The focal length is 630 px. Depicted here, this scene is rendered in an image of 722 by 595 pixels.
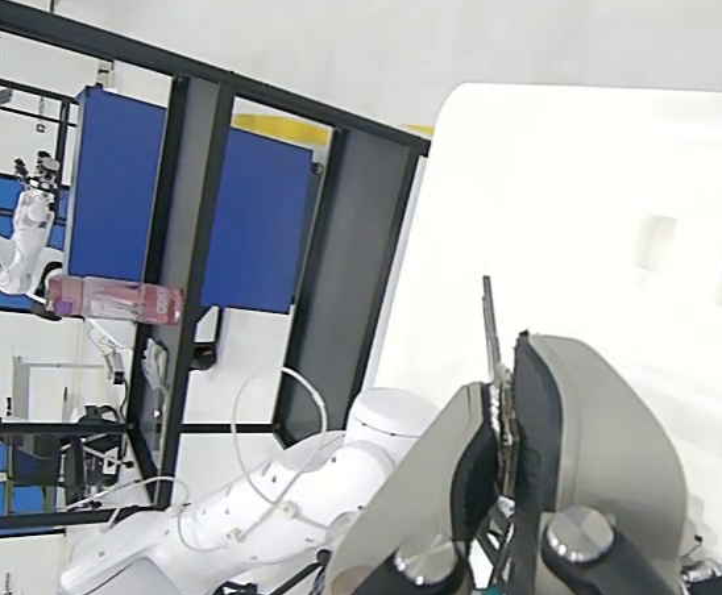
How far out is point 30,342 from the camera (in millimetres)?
5176

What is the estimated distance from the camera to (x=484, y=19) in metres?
1.820

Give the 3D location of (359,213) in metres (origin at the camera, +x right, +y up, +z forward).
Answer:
(-0.010, 0.180, 1.449)

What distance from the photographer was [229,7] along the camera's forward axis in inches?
142.12

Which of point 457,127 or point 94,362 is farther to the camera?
point 94,362

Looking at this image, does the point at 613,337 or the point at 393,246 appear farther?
the point at 393,246

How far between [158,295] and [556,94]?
83.0 cm

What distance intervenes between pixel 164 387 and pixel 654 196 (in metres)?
1.136

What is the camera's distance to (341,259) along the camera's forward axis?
150.2 centimetres

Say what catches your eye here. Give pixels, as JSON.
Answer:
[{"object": "thin metal key", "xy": [493, 332]}]

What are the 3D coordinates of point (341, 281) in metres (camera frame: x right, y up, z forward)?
(-0.050, 0.034, 1.491)

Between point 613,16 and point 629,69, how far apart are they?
14.9 centimetres

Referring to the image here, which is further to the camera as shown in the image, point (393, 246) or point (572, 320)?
point (393, 246)

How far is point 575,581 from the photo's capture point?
7.3 cm

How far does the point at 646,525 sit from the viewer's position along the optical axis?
0.289 ft

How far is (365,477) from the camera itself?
478mm

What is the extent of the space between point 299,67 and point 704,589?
271.1 centimetres

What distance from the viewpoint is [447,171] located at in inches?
30.54
